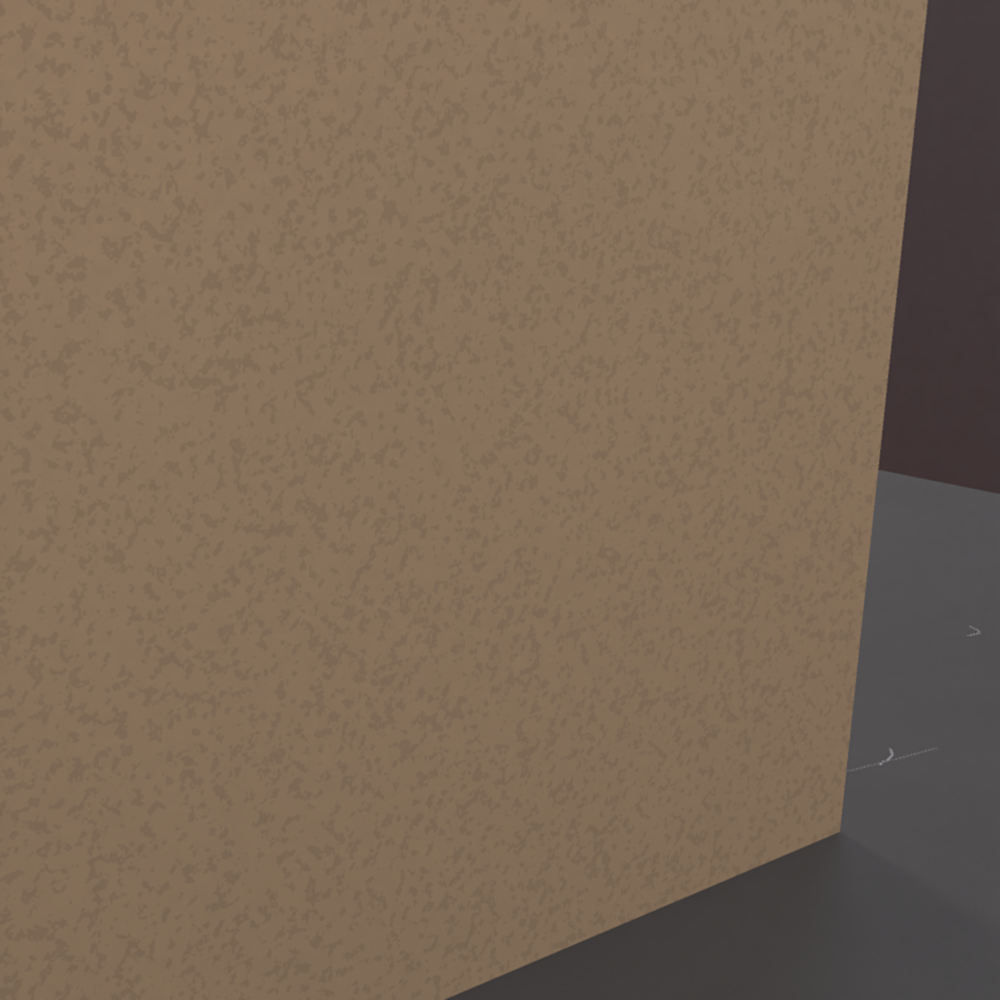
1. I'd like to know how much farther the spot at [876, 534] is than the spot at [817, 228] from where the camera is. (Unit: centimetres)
19.3
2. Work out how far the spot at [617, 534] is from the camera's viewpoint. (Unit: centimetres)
32.0
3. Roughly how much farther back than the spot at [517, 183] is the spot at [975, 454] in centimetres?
227.4
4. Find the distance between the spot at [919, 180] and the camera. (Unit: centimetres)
251.2
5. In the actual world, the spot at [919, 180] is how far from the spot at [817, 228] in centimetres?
224.3
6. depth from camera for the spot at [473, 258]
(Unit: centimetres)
28.7
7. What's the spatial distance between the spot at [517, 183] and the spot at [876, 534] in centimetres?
25.6
